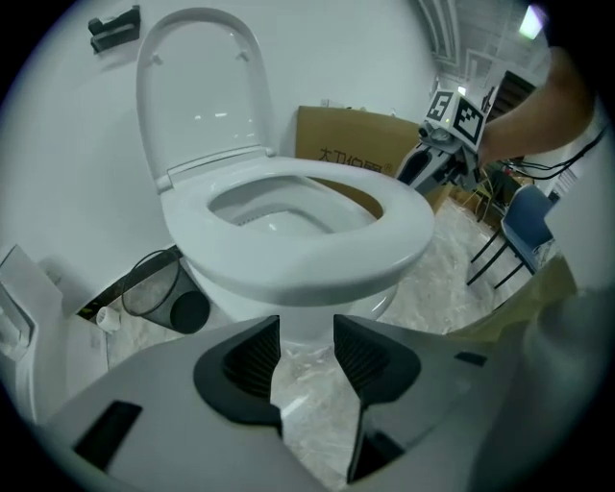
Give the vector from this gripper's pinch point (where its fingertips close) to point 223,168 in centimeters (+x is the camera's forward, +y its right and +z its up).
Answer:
(24.1, -24.7, 27.4)

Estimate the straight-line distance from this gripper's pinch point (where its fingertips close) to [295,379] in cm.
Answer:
50.2

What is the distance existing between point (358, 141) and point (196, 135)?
1.971ft

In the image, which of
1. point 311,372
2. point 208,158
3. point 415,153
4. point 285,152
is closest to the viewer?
point 415,153

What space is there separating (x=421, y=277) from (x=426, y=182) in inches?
32.15

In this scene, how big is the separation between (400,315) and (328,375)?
0.429m

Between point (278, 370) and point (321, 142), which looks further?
point (321, 142)

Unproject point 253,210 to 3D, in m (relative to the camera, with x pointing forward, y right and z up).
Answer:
(0.416, -0.164, 0.106)

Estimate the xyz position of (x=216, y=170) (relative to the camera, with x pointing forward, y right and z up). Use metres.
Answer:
(0.342, -0.255, 0.212)

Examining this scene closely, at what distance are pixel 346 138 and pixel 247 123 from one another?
427 millimetres

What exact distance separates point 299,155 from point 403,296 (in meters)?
1.014

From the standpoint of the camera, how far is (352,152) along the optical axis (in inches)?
22.67

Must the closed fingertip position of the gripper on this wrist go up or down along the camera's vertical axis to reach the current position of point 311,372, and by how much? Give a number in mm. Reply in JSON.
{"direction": "down", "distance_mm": 393}

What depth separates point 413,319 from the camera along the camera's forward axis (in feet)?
1.865

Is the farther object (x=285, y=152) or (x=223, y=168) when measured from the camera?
(x=285, y=152)

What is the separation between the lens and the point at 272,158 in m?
0.437

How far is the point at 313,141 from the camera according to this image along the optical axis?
695mm

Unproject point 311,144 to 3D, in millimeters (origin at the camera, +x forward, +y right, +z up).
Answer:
(712, 24, 566)

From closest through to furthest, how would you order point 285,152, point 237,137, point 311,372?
1. point 237,137
2. point 311,372
3. point 285,152

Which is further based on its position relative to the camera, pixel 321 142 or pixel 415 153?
pixel 321 142

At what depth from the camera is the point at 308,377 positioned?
40.3 cm

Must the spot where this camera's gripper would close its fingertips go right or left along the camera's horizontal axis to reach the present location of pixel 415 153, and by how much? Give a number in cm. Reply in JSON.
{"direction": "right", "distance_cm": 18.9}

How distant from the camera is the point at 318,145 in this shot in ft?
2.249

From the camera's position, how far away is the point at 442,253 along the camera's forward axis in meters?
0.898

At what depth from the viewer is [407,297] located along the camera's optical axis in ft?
2.135

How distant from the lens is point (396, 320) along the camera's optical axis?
0.571 m

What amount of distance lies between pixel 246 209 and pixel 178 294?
1.552 ft
